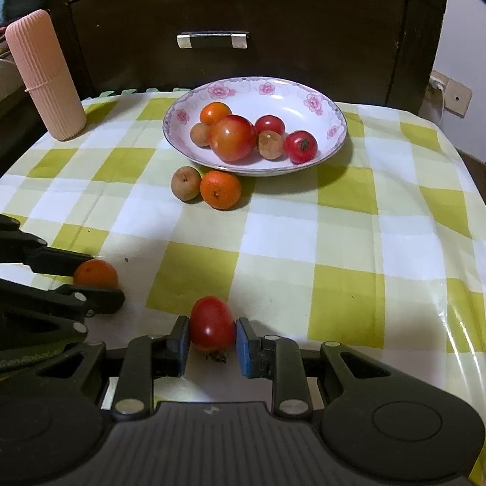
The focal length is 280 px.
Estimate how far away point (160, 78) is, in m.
0.351
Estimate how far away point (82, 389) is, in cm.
6.1
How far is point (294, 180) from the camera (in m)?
0.242
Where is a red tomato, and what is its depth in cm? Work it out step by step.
Location: (211, 322)
Edges: (207, 296), (215, 351)
Size in the image = √((215 - 207)² + (351 - 296)²) = 56 px
True size ≈ 2.9 cm
Distance = focal length · true size / size in the image = 280 · 2.9 / 56 = 14.5 cm
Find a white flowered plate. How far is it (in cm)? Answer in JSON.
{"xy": [251, 97], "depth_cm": 30.0}
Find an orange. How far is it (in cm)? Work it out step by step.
Location: (220, 187)
Edges: (200, 186), (241, 194)
Size in the image = √((241 - 200)² + (194 - 186)²) = 42 px
True size ≈ 3.4 cm
Distance = focal length · true size / size in the image = 280 · 3.4 / 42 = 22.7 cm
